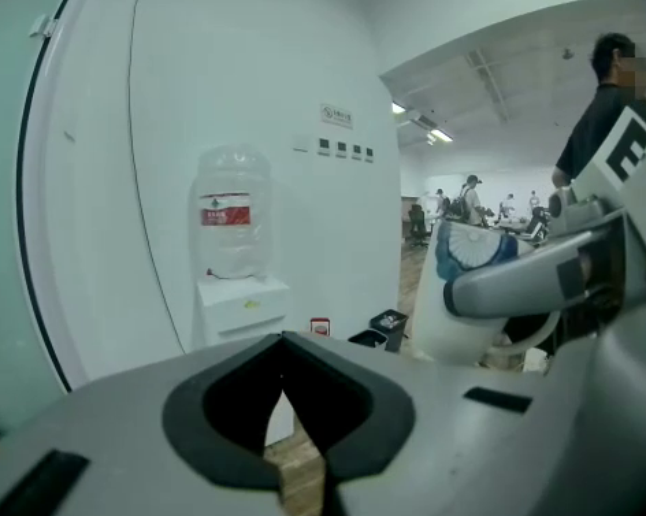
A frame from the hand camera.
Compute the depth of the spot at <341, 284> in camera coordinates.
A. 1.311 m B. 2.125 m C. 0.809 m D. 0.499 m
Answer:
A
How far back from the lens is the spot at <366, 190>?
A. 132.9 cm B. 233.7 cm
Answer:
A
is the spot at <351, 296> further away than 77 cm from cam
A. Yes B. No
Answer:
A
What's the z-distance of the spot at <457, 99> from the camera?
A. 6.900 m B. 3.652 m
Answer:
B
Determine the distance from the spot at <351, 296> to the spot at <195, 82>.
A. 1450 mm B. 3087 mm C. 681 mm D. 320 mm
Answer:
A
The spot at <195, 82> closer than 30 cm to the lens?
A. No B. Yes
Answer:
A
